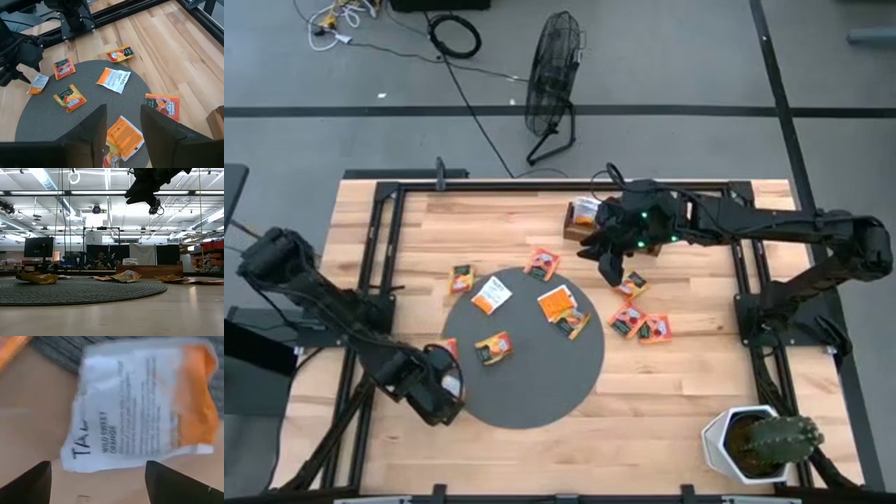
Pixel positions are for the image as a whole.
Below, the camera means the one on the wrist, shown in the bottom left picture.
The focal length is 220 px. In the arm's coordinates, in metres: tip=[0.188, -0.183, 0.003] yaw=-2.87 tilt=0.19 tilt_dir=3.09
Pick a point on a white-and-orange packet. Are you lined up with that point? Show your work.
White-and-orange packet: at (143, 401)
Spot straight below the gripper: (95, 463)
Gap right in the image: about 0.021 m
Gap up in the image: about 0.034 m
Image right, in the arm's axes = (cos(yaw), sin(yaw)) = (cos(-2.87), sin(-2.87)) = (-0.963, -0.268)
Image up, in the arm's axes = (-sin(yaw), cos(yaw)) = (0.268, -0.963)
Move = gap right * image right + gap up * image up = 0.021 * (-0.963, -0.268) + 0.034 * (0.268, -0.963) = (-0.011, -0.038) m
New position = tip + move = (0.188, -0.183) + (-0.011, -0.038) = (0.177, -0.221) m
Length of the move = sqrt((-0.011)^2 + (-0.038)^2) = 0.040 m
Lined up (within 0.02 m)? 0.040 >= 0.02, so no
